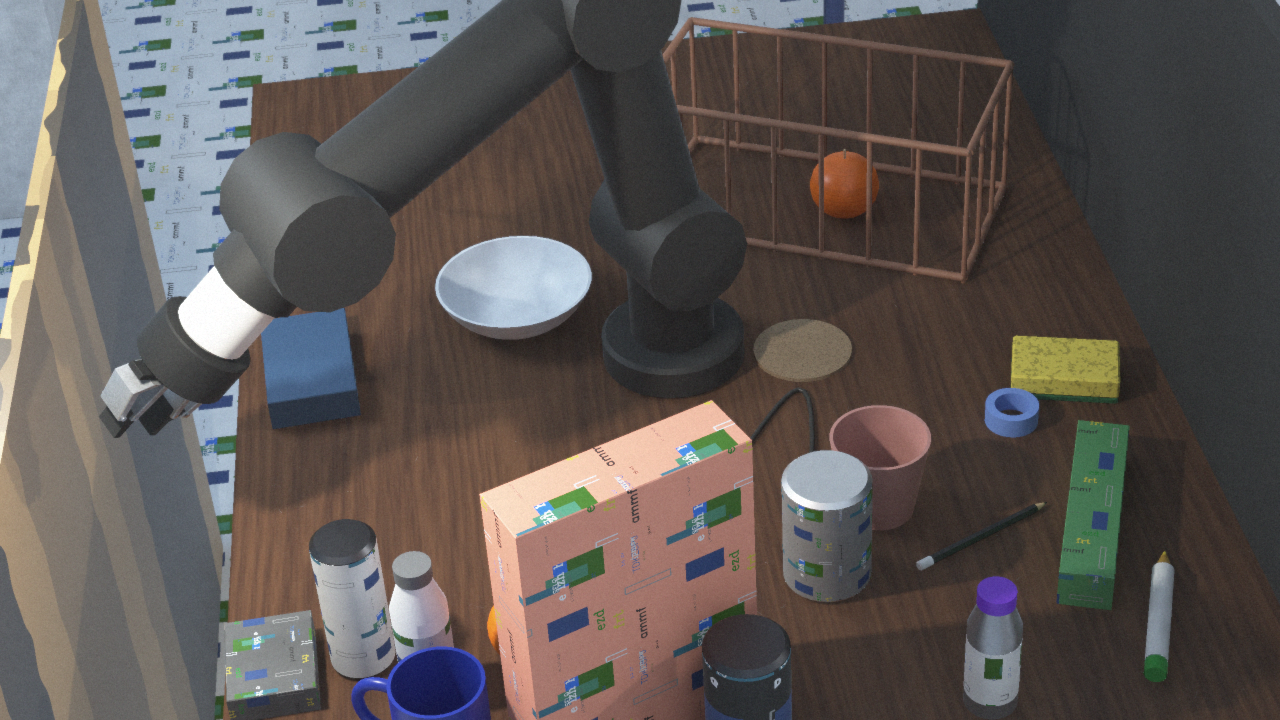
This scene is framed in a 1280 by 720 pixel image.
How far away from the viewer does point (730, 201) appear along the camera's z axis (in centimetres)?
221.5

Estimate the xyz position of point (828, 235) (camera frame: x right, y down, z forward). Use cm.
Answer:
(19.4, -12.8, 225.0)

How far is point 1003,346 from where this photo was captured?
2087 mm

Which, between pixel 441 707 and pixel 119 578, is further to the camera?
pixel 119 578

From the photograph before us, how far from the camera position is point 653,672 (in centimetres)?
166.4

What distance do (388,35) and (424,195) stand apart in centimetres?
182.6

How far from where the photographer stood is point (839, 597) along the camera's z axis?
1.82 meters

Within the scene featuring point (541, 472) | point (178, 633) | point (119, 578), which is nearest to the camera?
point (541, 472)

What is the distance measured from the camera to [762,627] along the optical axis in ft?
5.36

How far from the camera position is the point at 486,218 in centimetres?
230.8

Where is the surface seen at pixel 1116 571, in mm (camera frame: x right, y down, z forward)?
(400, 177, 1836)

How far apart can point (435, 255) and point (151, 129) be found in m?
1.78

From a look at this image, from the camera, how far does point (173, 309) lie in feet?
5.78

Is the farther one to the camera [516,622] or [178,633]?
[178,633]

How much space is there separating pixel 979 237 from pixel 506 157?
53.6 centimetres

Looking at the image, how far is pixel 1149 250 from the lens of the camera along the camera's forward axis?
204.2cm

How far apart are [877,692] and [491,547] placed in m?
0.36
